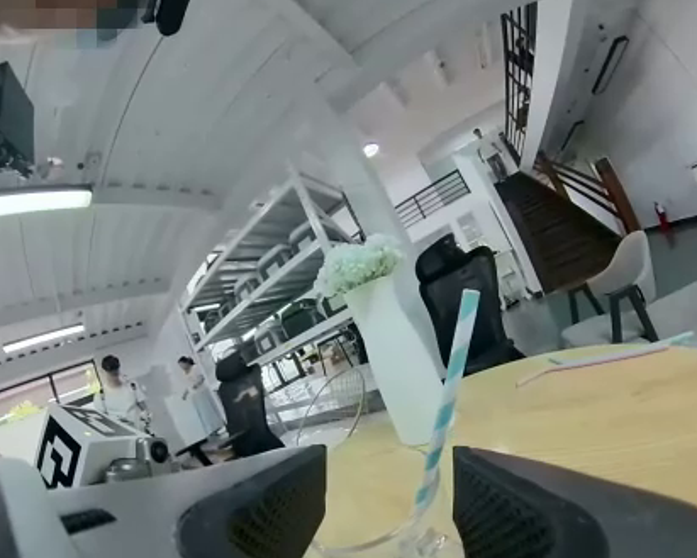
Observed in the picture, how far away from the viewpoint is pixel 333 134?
1.926 metres

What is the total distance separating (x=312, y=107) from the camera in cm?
199.2

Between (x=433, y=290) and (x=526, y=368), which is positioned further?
(x=433, y=290)

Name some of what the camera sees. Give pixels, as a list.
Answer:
- blue-and-white striped paper straw (450, 385)

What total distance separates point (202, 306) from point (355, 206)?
1947mm

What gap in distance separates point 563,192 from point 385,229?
15.084 feet

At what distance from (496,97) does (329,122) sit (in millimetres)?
6260

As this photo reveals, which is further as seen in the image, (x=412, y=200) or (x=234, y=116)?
(x=412, y=200)

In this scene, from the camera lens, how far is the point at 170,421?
4.140 meters

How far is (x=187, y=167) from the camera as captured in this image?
7.315 feet

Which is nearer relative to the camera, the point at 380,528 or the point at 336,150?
the point at 380,528

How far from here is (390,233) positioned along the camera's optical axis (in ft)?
5.655

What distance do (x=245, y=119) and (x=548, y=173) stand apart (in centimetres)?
531.0

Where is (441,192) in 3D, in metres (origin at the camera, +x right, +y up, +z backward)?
(2.490, 2.437, -6.727)

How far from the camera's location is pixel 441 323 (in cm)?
130.4

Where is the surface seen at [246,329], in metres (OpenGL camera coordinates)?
(-1.041, -0.492, -2.524)

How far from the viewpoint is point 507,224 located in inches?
119.15

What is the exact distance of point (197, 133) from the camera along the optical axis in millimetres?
1961
